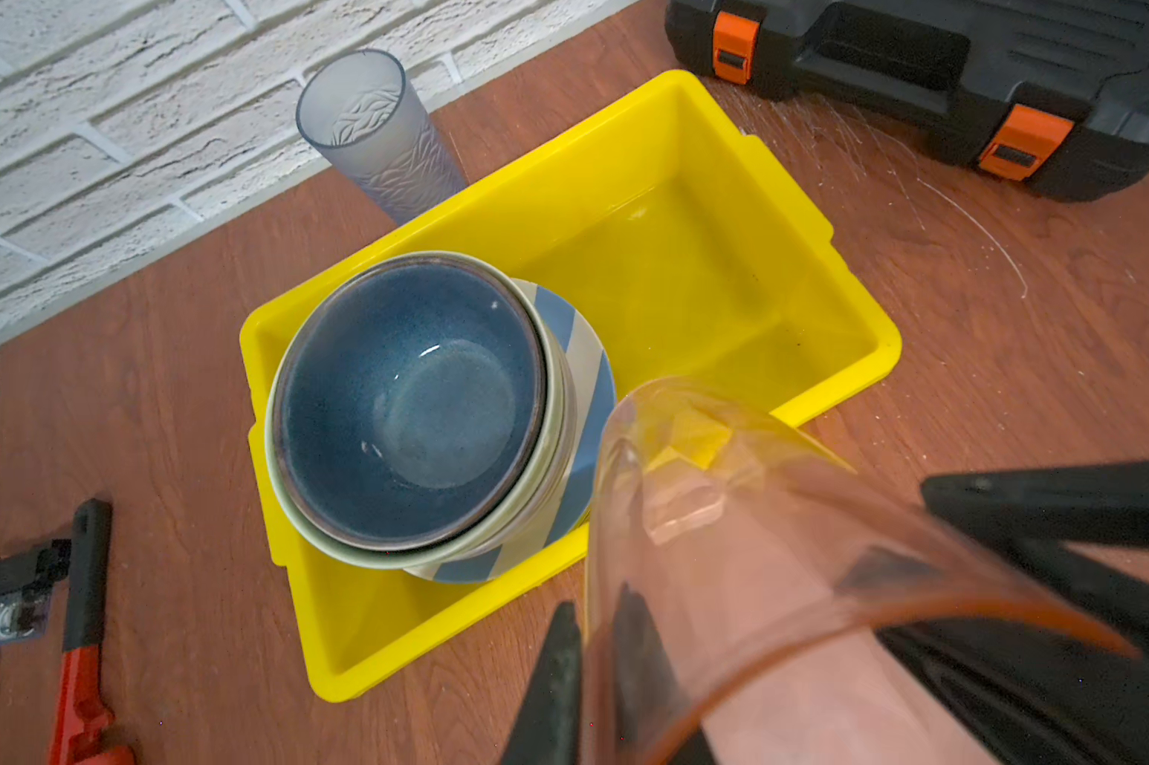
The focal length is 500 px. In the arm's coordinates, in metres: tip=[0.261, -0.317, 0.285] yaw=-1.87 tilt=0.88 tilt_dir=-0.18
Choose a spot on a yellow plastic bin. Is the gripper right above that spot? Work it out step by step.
Yellow plastic bin: pixel (677, 98)
Spot straight below the gripper: (659, 580)
Error right in the image ≈ 0.033 m
Error up in the image ≈ 0.305 m
Image right, in the arm's axes = (cos(yaw), sin(yaw)) = (cos(-1.87), sin(-1.87)) = (-0.295, -0.956)
Image up, in the arm's axes = (-sin(yaw), cos(yaw)) = (0.956, -0.295)
Move = error right * image right + error up * image up = 0.033 * (-0.295, -0.956) + 0.305 * (0.956, -0.295) = (0.282, -0.122) m
New position = tip + move = (0.261, -0.317) + (0.282, -0.122) = (0.543, -0.439) m
Length of the move = sqrt(0.282^2 + (-0.122)^2) = 0.307 m
Lined up (within 0.02 m)? 0.307 >= 0.02, so no
